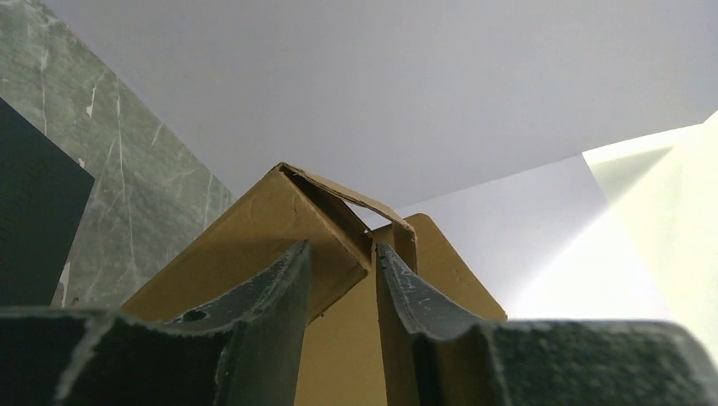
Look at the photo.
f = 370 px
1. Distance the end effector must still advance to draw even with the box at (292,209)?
The box at (292,209) is 1.7 cm ahead.
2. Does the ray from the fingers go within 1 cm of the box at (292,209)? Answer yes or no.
no
